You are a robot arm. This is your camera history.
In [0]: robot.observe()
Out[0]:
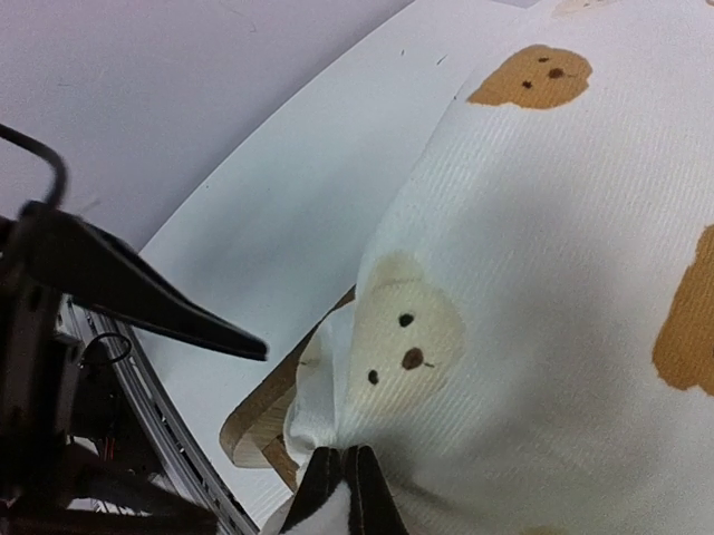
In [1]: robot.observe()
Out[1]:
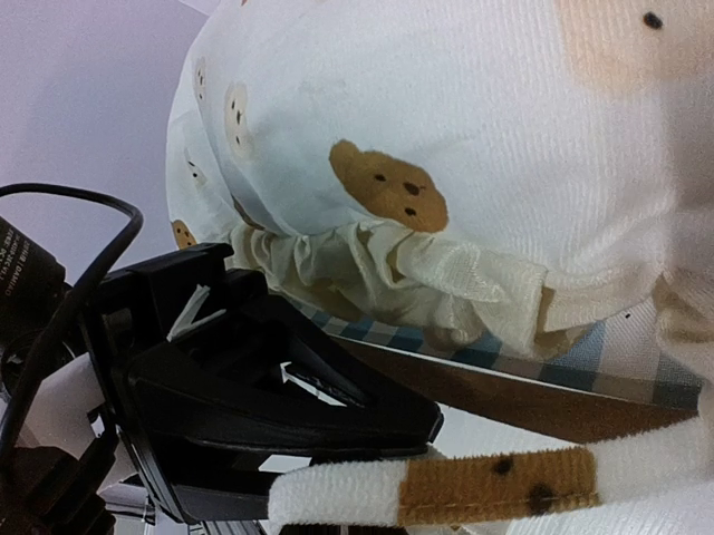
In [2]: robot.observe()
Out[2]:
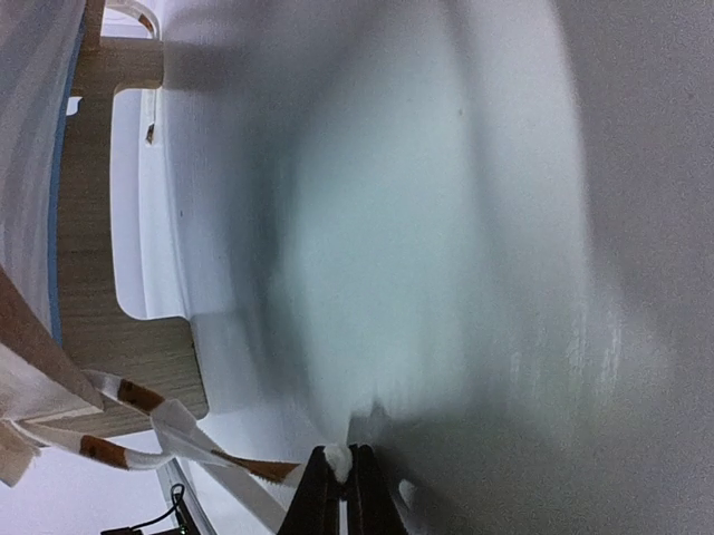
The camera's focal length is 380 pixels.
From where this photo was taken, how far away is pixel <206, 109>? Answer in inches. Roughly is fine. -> 8 inches.
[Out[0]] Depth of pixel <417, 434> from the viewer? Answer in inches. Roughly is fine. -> 3 inches.
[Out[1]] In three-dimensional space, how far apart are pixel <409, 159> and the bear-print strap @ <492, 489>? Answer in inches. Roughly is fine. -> 3 inches.
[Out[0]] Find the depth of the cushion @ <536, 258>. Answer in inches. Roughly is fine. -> 3 inches.
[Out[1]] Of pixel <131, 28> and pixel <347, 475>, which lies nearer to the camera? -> Pixel <347, 475>.
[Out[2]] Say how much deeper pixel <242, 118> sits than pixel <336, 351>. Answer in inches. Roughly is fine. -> 2 inches.
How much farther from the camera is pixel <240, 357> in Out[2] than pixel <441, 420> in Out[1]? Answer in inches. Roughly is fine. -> 3 inches.
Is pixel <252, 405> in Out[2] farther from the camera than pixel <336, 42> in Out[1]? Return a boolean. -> True
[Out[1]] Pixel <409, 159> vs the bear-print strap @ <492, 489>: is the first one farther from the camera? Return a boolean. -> True
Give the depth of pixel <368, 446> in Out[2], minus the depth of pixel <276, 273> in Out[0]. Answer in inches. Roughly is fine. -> -11 inches.
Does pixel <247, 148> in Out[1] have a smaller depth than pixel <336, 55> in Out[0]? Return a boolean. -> True
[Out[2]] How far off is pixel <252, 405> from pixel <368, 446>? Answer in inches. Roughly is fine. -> 4 inches.
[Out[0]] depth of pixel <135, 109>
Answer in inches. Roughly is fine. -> 15 inches.
